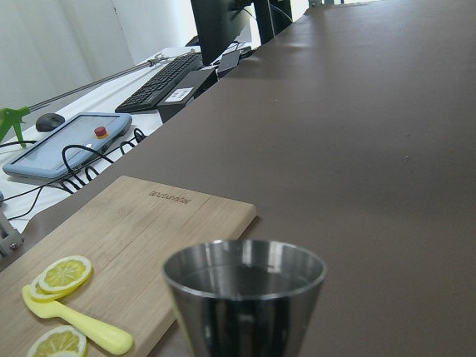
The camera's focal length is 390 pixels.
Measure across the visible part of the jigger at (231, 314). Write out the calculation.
Physical span ≈ 4.1 cm
Edge pixels: (175, 314), (311, 314)
Span in the image = 311 - 175 = 136 px
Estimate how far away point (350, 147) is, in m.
0.547
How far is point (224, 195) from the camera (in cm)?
52.4
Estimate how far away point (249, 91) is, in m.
0.804
